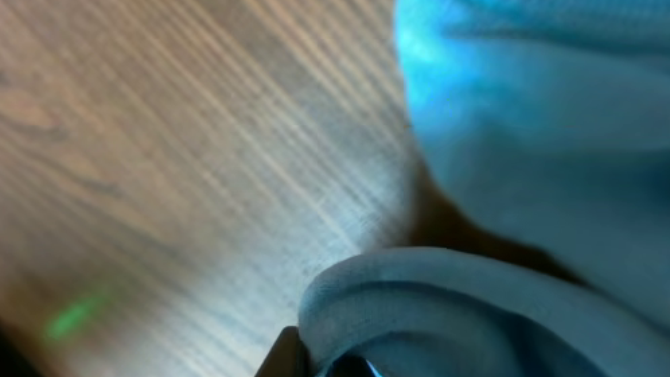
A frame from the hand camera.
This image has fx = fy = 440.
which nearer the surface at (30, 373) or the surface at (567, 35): The surface at (567, 35)
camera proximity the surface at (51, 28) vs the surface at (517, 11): The surface at (517, 11)
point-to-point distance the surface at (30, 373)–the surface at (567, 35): 0.345 m
